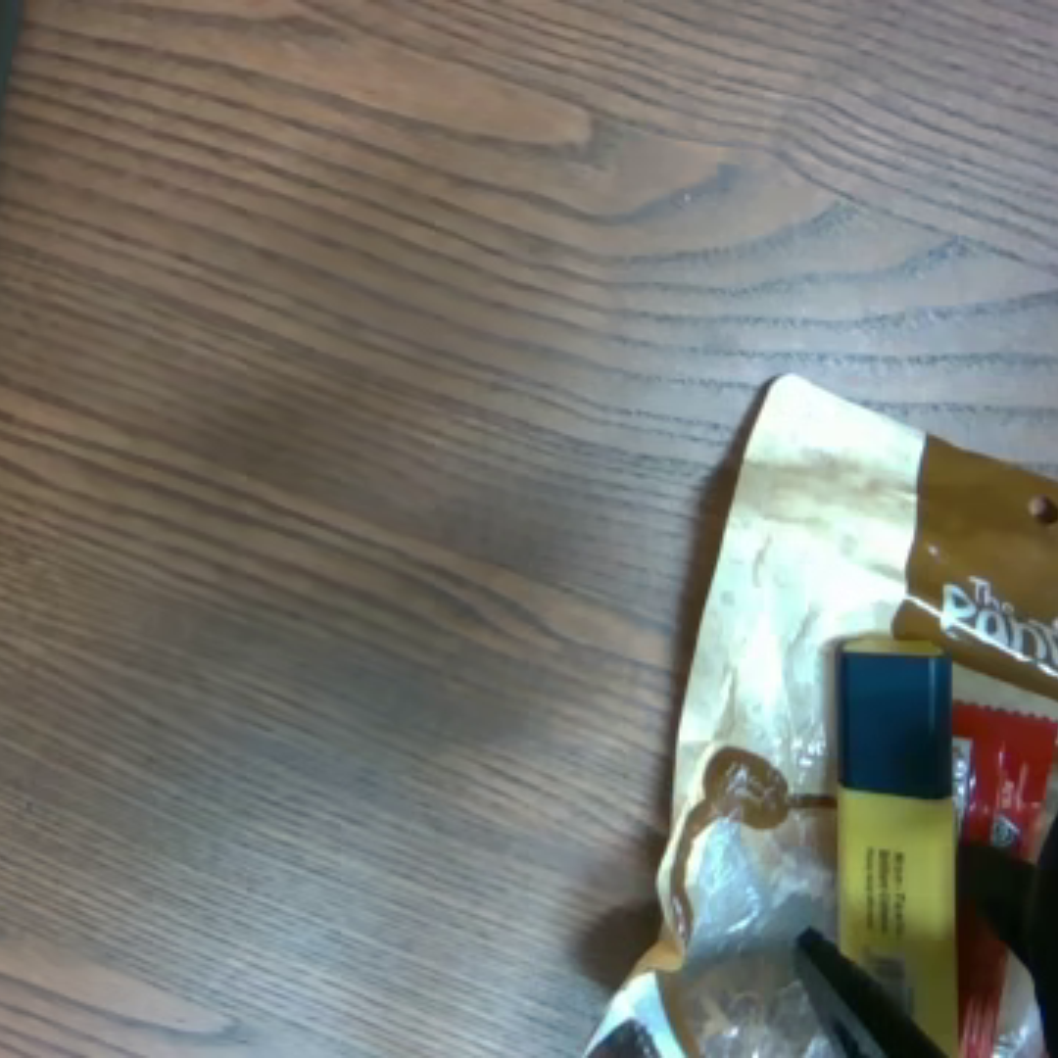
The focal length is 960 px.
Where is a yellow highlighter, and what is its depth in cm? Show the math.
Location: (894, 674)
Edges: (840, 847), (954, 845)
Span in the image = √((954 - 840)² + (847 - 845)²) = 114 px
True span ≈ 2.5 cm
Depth = focal length · true span / span in the image = 960 · 2.5 / 114 = 21.1 cm
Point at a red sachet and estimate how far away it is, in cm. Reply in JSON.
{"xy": [1000, 739], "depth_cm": 22.6}
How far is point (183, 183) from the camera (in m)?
0.260
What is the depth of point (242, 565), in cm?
27.3
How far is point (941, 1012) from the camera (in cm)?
22.4
